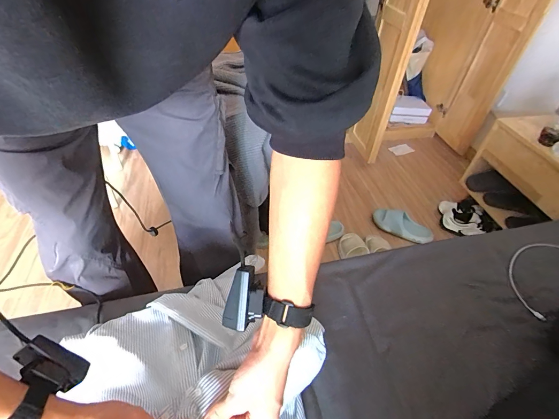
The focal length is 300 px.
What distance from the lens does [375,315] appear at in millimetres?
627

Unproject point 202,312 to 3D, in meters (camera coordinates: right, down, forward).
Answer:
(-0.133, 0.177, 0.523)

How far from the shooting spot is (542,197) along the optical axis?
3.362ft

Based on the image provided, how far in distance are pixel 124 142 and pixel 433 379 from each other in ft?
5.78

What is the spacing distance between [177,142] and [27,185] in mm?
246

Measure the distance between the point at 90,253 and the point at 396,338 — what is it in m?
0.61

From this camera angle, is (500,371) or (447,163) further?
(447,163)

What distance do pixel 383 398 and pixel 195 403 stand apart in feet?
1.08

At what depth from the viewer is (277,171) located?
34.7 centimetres

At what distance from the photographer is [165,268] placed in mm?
1180

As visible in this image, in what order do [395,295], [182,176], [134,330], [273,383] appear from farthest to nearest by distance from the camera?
[395,295], [182,176], [134,330], [273,383]

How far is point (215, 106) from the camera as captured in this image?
0.58 m

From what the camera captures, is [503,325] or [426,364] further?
[503,325]

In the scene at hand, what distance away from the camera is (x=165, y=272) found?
117.3cm

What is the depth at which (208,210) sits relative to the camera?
64.9 cm

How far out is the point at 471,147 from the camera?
168.7 cm

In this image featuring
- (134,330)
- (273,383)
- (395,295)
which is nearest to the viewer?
(273,383)

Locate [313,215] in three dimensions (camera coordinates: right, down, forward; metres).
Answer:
(0.036, 0.007, 0.327)

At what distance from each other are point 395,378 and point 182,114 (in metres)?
0.61

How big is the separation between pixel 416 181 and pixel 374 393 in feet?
4.40

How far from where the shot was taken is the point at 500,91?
60.79 inches

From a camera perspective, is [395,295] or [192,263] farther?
[192,263]

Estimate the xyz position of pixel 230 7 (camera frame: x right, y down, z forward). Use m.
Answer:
(-0.036, -0.146, 0.219)
